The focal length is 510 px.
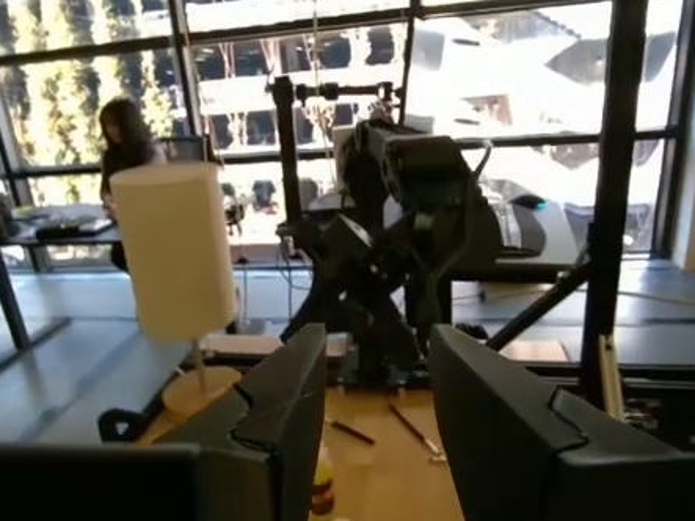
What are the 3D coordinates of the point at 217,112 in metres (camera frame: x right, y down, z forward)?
(-0.923, -1.048, 3.548)

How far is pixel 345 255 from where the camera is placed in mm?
461

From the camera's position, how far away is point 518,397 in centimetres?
7.3

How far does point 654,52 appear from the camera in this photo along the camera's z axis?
3113 mm

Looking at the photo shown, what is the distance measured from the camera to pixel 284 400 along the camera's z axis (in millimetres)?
70

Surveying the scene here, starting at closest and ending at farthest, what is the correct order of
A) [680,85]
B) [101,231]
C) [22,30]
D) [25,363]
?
[101,231]
[25,363]
[680,85]
[22,30]

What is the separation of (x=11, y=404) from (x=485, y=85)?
3.246m

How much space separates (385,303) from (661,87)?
3.488 meters

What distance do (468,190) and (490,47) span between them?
3.172m

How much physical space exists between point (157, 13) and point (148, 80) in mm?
450

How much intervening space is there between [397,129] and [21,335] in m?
3.087

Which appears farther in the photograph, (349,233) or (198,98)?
(198,98)

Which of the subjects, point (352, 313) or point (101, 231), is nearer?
point (352, 313)

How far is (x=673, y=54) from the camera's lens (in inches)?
123.34

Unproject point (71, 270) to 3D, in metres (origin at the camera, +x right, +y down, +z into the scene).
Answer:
(-2.285, 0.085, 4.100)

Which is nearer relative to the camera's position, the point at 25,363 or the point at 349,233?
the point at 349,233

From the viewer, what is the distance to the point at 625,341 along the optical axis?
2594 millimetres

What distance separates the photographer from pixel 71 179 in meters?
3.811

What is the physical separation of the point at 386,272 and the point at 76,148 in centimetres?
395.7

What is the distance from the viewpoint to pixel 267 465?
5.4cm

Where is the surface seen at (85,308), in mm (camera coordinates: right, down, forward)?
(-1813, 331, 3435)

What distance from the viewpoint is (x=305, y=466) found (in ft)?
0.256

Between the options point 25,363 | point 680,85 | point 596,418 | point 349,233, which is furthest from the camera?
point 680,85
